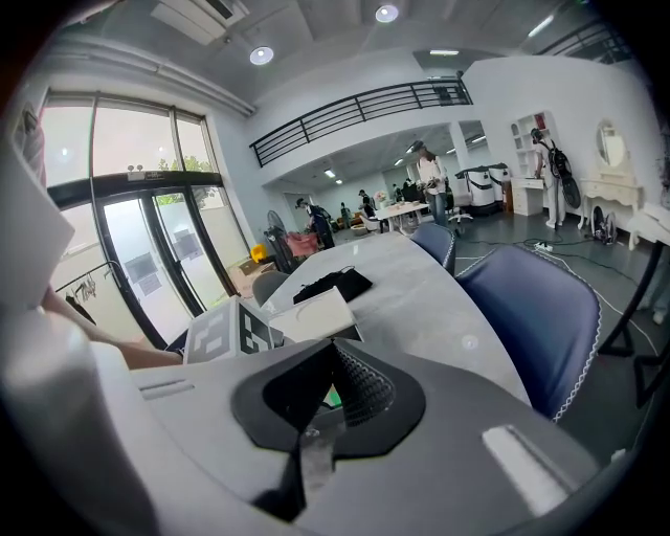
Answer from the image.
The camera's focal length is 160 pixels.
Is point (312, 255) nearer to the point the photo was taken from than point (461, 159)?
yep
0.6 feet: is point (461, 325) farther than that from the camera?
yep
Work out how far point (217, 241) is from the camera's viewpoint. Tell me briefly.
Maybe 8.8 feet.
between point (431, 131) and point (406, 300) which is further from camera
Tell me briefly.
Point (431, 131) sits farther back.
